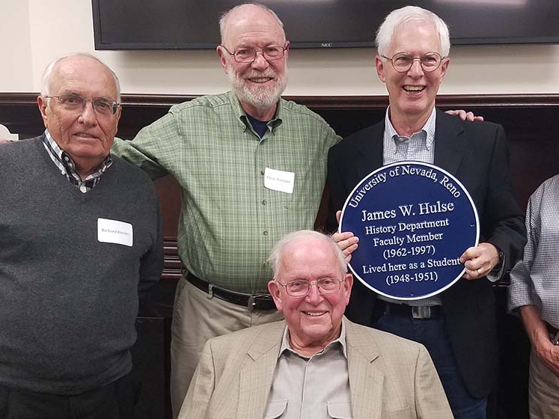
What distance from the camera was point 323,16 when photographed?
7.07 feet

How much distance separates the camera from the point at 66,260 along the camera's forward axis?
147 centimetres

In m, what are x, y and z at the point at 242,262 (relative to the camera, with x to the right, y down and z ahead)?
(-0.12, 0.18, 1.73)

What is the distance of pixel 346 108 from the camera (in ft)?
6.82

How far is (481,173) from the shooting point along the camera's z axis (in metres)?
1.57

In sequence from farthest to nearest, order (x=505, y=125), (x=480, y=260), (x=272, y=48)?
(x=505, y=125) > (x=272, y=48) > (x=480, y=260)

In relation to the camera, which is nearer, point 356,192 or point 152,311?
point 356,192

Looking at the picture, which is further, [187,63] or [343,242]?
[187,63]

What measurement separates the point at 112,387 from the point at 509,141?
5.86 feet

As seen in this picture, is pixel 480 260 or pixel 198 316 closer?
pixel 480 260

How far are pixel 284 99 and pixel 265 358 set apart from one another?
97 cm

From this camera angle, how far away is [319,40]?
2.17 meters

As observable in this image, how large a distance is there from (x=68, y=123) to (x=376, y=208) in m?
0.92

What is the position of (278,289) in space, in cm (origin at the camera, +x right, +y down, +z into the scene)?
(0, 23, 149)

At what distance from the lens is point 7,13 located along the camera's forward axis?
2.56 m

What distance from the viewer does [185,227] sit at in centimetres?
185

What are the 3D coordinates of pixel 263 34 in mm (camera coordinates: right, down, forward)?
(-52, -583, 1711)

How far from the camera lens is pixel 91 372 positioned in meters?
1.49

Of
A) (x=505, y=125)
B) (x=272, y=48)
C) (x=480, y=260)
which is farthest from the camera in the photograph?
(x=505, y=125)

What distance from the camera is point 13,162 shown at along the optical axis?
59.3 inches

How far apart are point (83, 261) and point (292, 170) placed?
72 cm

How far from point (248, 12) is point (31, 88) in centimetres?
137

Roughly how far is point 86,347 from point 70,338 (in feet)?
0.16
